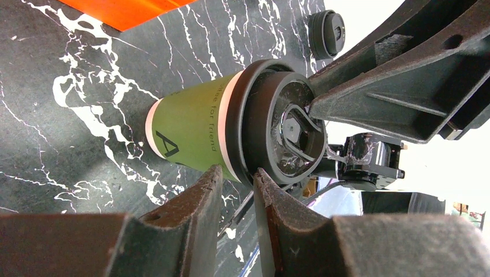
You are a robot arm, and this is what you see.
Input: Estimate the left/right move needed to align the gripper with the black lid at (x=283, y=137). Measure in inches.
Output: Right 1.1 inches
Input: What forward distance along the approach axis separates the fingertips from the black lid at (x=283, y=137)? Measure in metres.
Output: 0.018 metres
